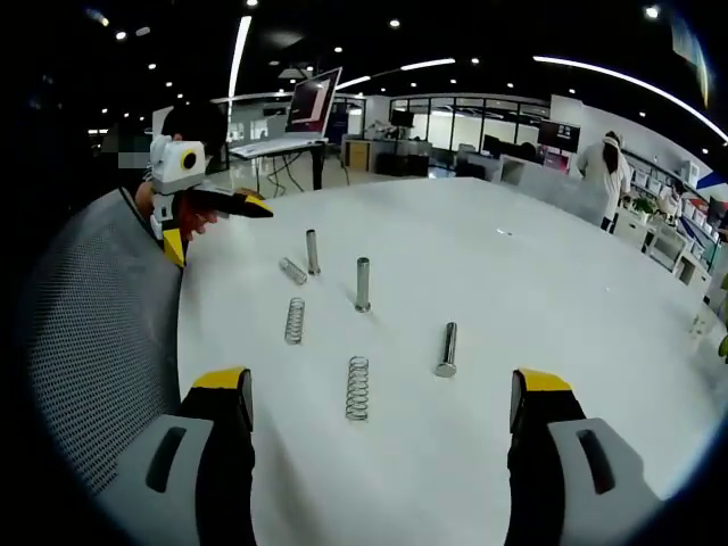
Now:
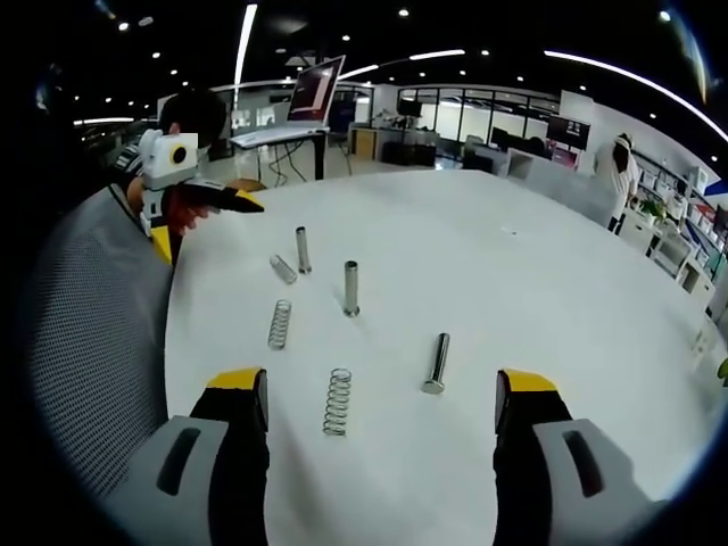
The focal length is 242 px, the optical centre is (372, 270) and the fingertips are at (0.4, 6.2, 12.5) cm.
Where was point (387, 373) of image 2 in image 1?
[401, 360]
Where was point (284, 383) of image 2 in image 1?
[302, 374]
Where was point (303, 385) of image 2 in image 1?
[319, 375]
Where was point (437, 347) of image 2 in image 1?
[446, 335]
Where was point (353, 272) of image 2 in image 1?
[365, 268]
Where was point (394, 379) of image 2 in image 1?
[408, 365]
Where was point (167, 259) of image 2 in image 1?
[179, 262]
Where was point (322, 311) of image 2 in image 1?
[334, 307]
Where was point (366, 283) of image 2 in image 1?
[376, 282]
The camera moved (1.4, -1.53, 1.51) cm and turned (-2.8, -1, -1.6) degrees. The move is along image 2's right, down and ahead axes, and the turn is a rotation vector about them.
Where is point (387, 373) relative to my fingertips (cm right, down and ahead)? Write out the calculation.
Match in image 1: (401, 360)
Lens distortion: too large to triangulate
Depth ≈ 18.4 cm
Right of the camera ≈ 1.2 cm
Down from the camera ≈ 8.4 cm
Offset = (right, down, depth) - fingertips = (1.2, 8.4, 18.4) - (0.4, 6.2, 12.5) = (0.8, 2.2, 5.9) cm
Between the fingers? no
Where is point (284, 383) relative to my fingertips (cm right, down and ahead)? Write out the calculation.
Match in image 1: (302, 374)
Lens distortion: too large to triangulate
Depth ≈ 16.8 cm
Right of the camera ≈ -7.0 cm
Down from the camera ≈ 9.0 cm
Offset = (right, down, depth) - fingertips = (-7.0, 9.0, 16.8) - (0.4, 6.2, 12.5) = (-7.4, 2.8, 4.3) cm
Between the fingers? no
